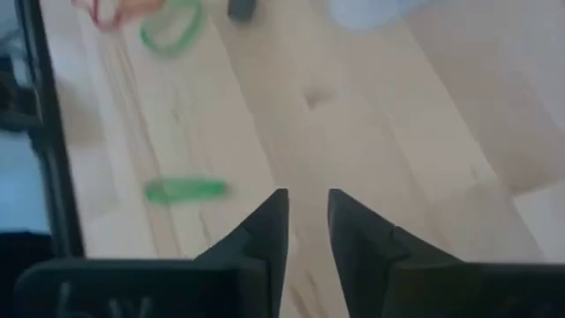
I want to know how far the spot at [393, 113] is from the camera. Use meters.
Approximately 0.211 m.
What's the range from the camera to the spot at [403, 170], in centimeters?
About 20.2 cm from the camera.
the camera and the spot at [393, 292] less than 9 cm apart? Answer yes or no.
yes
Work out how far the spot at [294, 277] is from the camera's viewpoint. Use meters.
The depth is 0.206 m.
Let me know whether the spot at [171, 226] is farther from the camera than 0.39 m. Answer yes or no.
no
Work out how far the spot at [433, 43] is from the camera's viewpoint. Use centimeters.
Approximately 21.3 cm.
